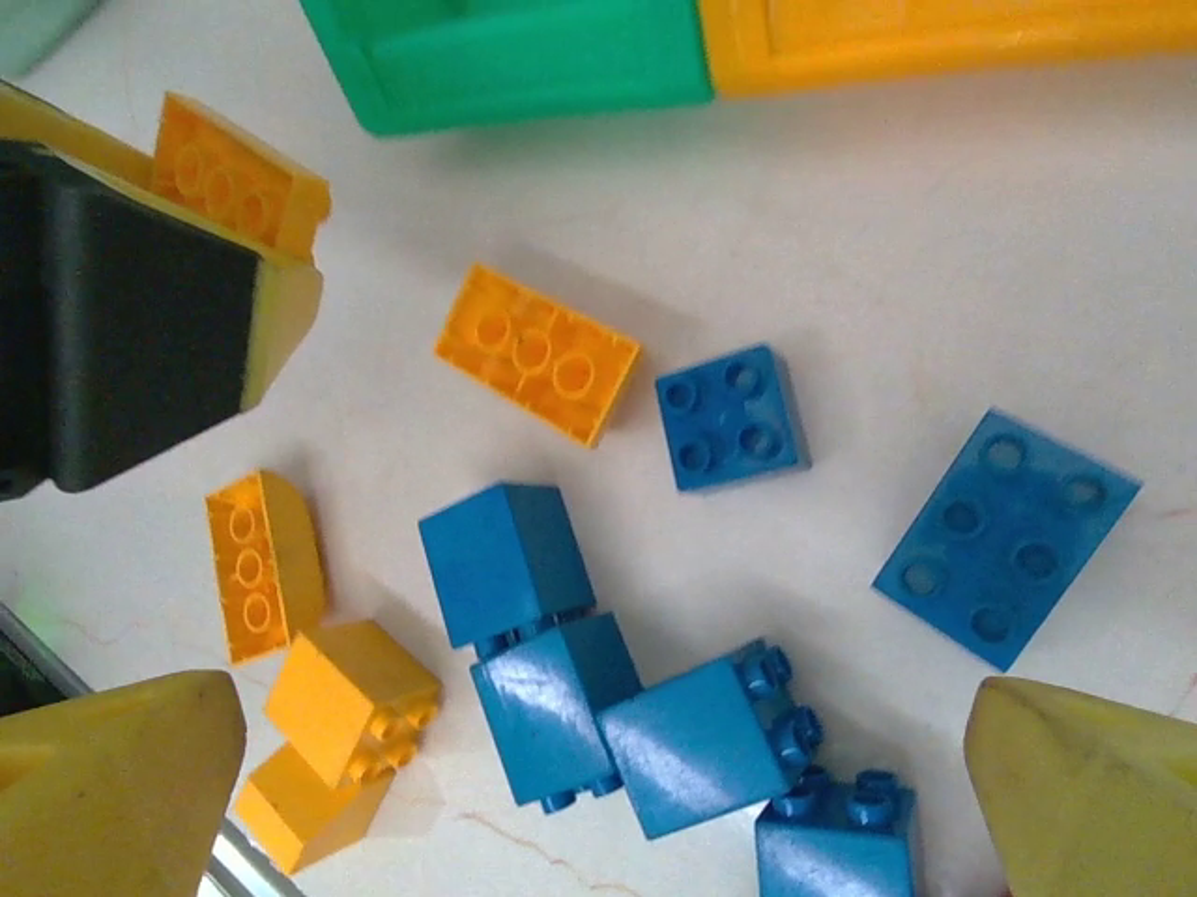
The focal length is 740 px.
Operator: depth from camera for the blue brick seen at column 1020, row 509
Robot: about 6.1 inches
Operator: Longest visible extent of the blue brick seen at column 1020, row 509?
Robot: about 1.8 inches
